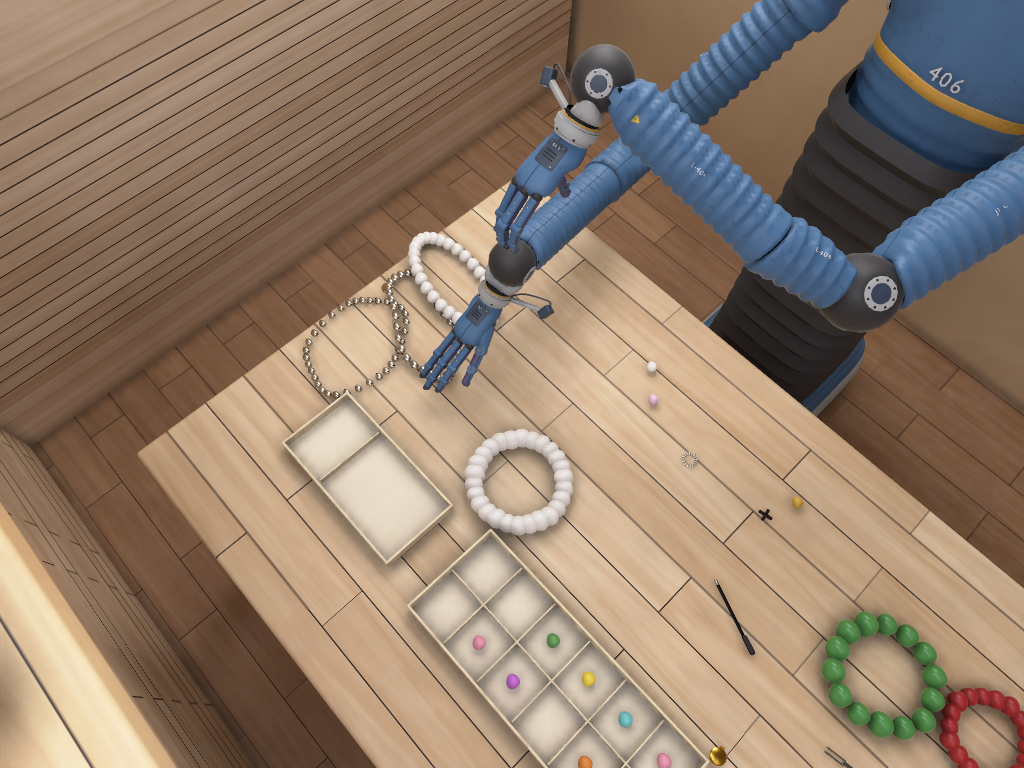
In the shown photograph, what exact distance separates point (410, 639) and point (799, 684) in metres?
0.67

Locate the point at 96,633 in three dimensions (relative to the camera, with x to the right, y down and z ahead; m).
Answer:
(-0.898, 0.539, 1.581)

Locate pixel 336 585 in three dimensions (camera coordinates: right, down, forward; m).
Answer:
(-0.316, 0.363, 1.317)

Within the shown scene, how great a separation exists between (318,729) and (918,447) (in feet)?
6.26

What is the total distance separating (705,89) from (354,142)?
4.132 ft

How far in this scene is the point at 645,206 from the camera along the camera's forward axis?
262.8 centimetres

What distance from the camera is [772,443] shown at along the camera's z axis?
1444mm

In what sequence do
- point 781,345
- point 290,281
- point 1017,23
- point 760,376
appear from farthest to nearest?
point 290,281 → point 781,345 → point 760,376 → point 1017,23

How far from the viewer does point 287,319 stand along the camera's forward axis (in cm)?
241.0

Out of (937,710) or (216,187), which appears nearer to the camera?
(937,710)

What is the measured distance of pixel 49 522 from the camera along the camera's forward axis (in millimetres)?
1851

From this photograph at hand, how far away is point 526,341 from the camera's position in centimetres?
153.8

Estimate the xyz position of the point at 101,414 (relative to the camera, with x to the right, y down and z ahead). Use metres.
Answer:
(-1.267, 0.094, 2.256)

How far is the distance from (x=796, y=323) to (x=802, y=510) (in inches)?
20.96

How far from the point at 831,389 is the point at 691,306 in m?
0.54

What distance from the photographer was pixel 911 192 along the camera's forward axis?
1.28 meters

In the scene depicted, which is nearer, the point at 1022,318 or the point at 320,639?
the point at 320,639

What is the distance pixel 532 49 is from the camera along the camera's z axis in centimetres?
263.2

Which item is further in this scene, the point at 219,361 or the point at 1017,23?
the point at 219,361

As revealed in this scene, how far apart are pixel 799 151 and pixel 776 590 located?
154.6 cm

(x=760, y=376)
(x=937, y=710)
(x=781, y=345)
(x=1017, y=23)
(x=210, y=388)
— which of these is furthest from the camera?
(x=210, y=388)

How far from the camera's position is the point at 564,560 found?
1.34 meters

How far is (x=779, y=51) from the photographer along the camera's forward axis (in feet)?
4.45
